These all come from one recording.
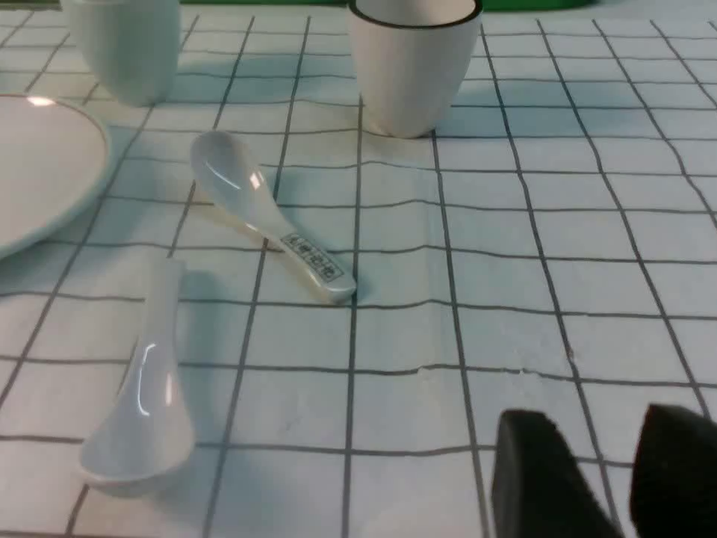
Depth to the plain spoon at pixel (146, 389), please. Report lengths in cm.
27.7 cm.
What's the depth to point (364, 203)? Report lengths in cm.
38.1 cm.
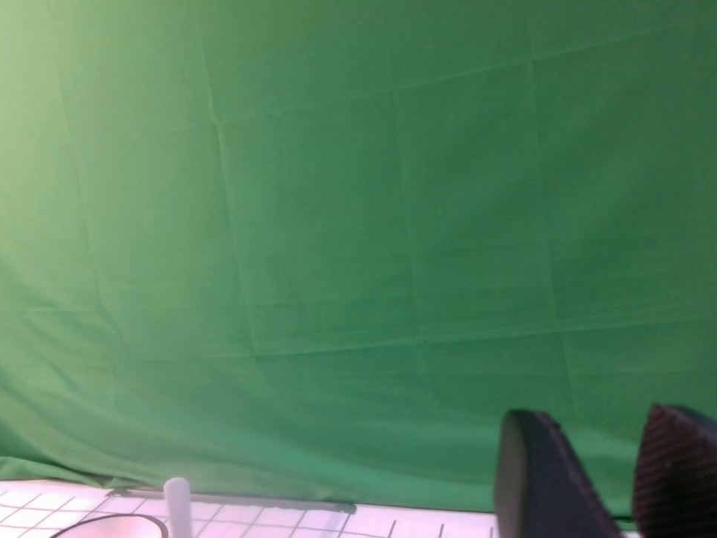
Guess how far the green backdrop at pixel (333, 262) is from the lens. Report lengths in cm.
70.9 cm.
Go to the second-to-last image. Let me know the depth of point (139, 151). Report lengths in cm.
42.1 cm.
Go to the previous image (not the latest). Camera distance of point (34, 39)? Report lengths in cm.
54.1 cm.
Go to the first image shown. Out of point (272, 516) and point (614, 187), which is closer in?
Point (272, 516).
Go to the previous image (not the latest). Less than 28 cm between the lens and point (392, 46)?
No.
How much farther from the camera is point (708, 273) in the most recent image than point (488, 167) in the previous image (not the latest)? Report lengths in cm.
20.2 cm.
